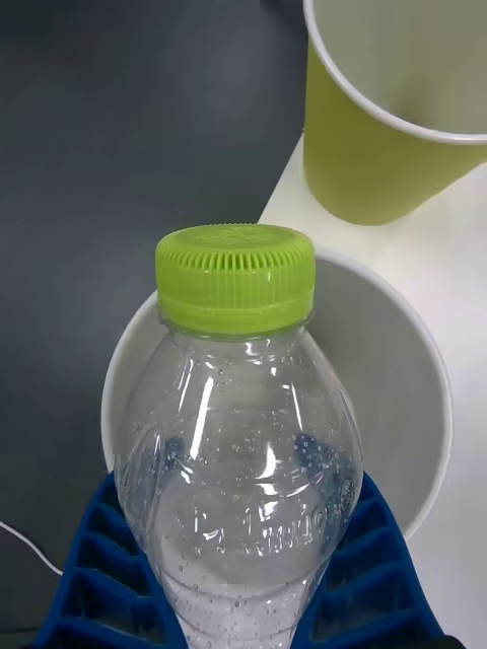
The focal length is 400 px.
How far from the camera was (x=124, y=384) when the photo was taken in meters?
0.246

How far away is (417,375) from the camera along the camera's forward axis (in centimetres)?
25.0

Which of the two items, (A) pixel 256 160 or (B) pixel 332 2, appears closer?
(B) pixel 332 2

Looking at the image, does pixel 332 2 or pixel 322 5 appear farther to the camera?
pixel 332 2

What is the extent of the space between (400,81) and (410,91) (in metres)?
0.016

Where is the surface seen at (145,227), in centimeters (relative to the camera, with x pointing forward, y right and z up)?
(49.5, -12.0, 12.3)

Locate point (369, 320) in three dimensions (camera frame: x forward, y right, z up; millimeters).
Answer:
(273, 88, 4)

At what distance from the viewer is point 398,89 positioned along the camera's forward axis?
44.6 centimetres

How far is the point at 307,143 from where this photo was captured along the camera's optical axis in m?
0.389

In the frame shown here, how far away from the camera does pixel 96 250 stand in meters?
0.499

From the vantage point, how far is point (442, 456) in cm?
22.8

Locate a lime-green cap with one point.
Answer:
(233, 276)

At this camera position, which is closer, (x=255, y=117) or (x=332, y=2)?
(x=332, y=2)

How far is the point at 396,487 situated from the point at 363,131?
0.786 feet

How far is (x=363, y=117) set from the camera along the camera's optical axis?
257 millimetres

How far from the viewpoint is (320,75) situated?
0.268m

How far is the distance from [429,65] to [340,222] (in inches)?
6.84

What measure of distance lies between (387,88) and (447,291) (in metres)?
0.243
